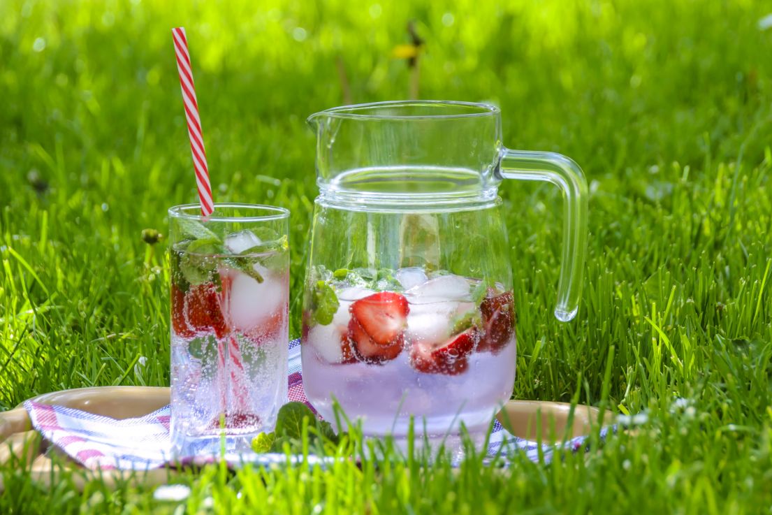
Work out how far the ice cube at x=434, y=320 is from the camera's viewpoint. approximately 36.1 in
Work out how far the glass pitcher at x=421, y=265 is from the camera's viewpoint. approximately 36.8 in
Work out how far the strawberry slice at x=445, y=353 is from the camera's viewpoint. approximately 36.0 in
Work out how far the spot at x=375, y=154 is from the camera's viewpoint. approximately 37.1 in
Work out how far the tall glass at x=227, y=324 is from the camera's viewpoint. approximately 36.8 in
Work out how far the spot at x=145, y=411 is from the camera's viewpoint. approximately 40.9 in
